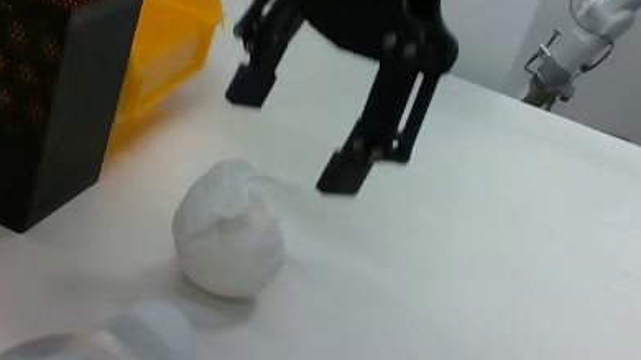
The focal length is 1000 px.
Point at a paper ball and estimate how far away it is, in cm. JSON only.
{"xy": [230, 230], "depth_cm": 42.3}
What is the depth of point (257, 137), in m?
0.618
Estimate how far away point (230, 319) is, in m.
0.433
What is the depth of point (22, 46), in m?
0.413
